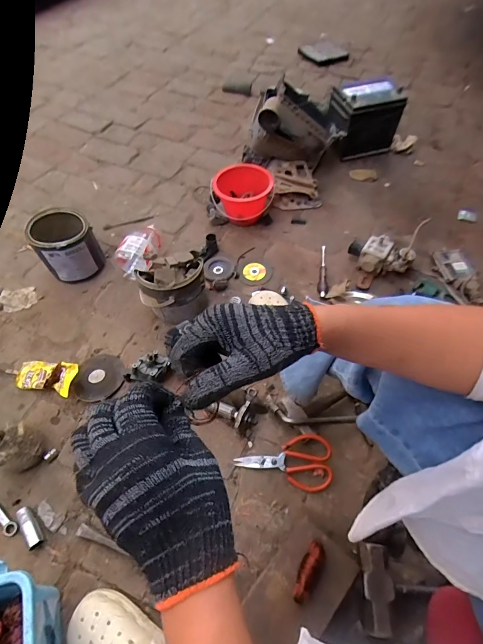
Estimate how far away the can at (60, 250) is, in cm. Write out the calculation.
Endpoints: (40, 212), (92, 278)
Physical size ≈ 23.4 cm
Size in pixels = √((92 - 40)² + (278 - 212)²) = 84 px
Focal length ≈ 350 px
Depth = focal length × physical size / size in pixels = 350 × 23.4 / 84 = 97.5 cm
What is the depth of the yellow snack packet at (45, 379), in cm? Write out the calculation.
Endpoints: (18, 371), (72, 382)
Physical size ≈ 13.1 cm
Size in pixels = √((72 - 18)² + (382 - 371)²) = 55 px
Depth = focal length × physical size / size in pixels = 350 × 13.1 / 55 = 83.4 cm
